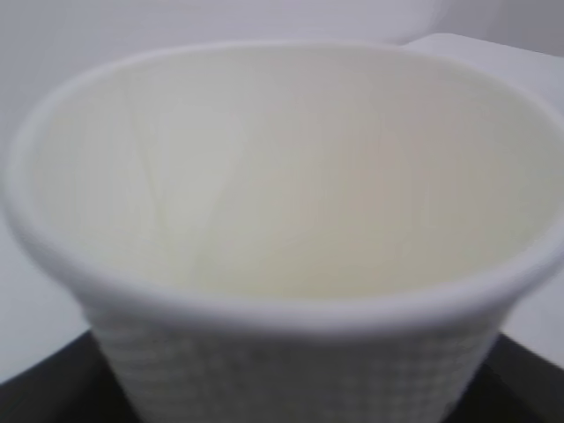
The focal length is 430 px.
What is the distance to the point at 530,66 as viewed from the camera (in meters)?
0.588

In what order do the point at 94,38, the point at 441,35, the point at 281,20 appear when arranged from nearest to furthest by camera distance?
the point at 94,38, the point at 281,20, the point at 441,35

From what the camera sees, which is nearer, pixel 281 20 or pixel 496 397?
pixel 496 397

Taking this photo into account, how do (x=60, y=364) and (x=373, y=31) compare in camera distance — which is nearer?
(x=60, y=364)

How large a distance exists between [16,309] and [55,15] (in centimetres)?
20.4

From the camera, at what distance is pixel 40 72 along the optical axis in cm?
32.2

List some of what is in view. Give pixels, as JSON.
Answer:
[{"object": "cup", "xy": [282, 228]}]

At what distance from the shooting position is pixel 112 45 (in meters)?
0.352

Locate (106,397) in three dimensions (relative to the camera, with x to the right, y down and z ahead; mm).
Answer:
(-30, 34, 74)

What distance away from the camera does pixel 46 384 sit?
0.069 metres

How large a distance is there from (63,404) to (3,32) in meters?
0.307

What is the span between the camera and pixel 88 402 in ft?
0.228

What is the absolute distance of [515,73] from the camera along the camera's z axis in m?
0.561

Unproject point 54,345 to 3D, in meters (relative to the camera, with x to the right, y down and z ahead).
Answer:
(-0.115, 0.075, 0.221)

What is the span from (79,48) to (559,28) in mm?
733

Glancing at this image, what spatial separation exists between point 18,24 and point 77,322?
0.206 metres

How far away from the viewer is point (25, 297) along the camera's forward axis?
0.806ft

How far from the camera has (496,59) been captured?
0.607m
